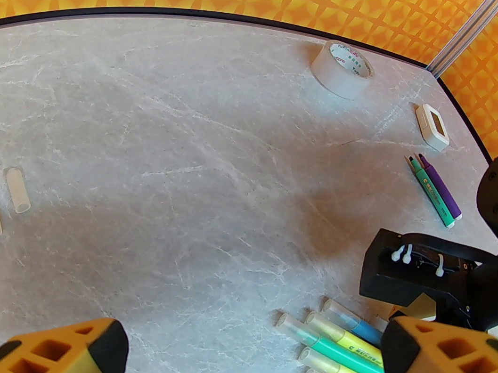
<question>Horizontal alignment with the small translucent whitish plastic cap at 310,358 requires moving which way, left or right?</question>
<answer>right</answer>
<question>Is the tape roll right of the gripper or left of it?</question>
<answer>right</answer>
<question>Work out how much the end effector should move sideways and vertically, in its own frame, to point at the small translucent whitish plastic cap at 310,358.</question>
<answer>right 6.1 cm; down 15.4 cm</answer>
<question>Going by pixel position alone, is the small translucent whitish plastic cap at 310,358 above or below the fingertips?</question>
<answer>below</answer>
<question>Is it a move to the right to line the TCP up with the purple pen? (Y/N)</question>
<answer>Y</answer>
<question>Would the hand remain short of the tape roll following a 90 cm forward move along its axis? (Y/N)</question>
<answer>N</answer>
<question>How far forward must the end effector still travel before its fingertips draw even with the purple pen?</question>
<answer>31.1 cm</answer>
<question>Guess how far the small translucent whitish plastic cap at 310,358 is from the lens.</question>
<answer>22.8 cm</answer>
